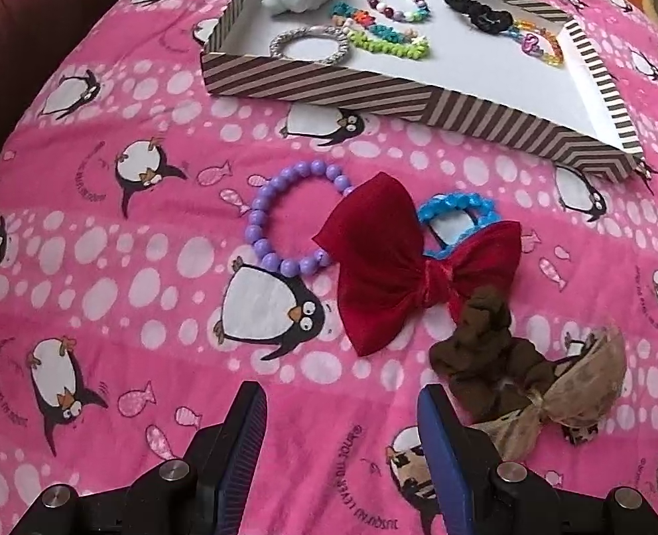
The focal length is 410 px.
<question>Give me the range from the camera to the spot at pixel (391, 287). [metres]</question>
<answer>Approximately 0.191 m.</answer>
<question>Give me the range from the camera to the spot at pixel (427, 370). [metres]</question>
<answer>Approximately 0.193 m.</answer>
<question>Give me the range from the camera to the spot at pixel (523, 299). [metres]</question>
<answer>Approximately 0.215 m.</answer>
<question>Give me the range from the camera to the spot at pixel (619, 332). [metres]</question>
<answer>Approximately 0.164 m.</answer>
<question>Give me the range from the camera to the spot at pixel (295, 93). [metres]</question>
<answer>Approximately 0.247 m.</answer>
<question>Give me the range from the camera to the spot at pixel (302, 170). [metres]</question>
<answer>Approximately 0.229 m.</answer>
